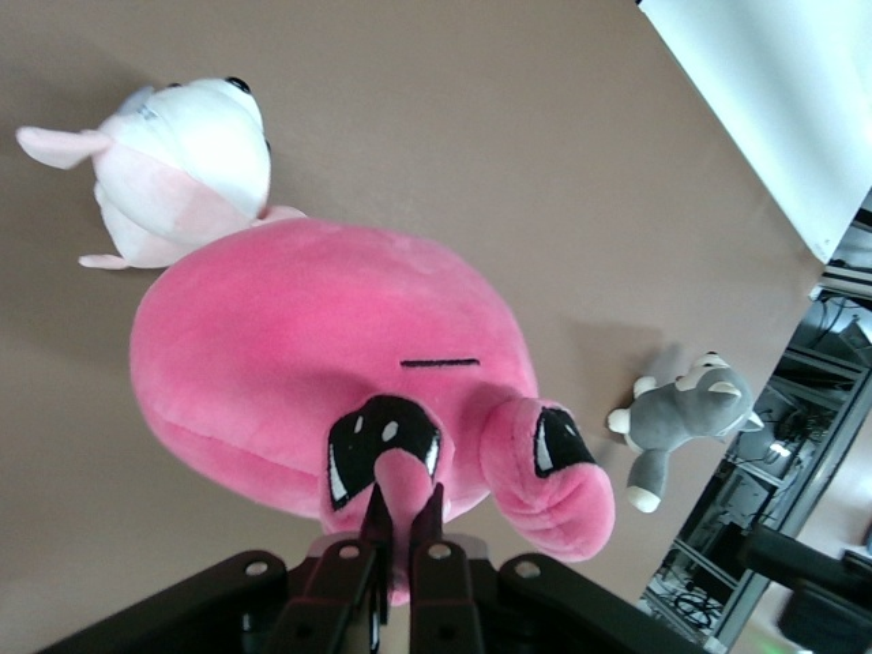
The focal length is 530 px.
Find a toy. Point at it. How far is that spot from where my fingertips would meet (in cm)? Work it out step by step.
Where the fingertips would meet: at (407, 532), depth ≈ 16.4 cm
Toy: at (316, 360), depth ≈ 19.1 cm
Ahead = object depth − fingertip depth = 19.1 − 16.4 = 2.7 cm
Right of the fingertips ≈ -3.4 cm
Down from the fingertips ≈ -5.2 cm
Straight-line distance = √(ahead² + right² + down²) = √(2.7² + (-3.4)² + (-5.2)²) = 6.8 cm
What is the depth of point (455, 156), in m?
0.569
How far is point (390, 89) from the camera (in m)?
0.512
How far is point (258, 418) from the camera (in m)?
0.187
